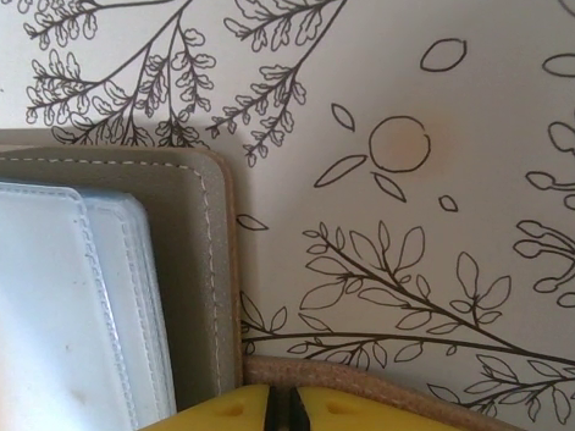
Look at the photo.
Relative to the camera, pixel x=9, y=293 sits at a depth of 8.9 cm.
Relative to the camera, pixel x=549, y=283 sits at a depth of 7.3 cm.
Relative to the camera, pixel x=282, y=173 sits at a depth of 7.8 cm.
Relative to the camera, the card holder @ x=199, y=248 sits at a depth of 8.1 cm.
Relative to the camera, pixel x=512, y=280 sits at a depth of 7.5 cm.
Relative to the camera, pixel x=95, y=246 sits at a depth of 7.8 cm.
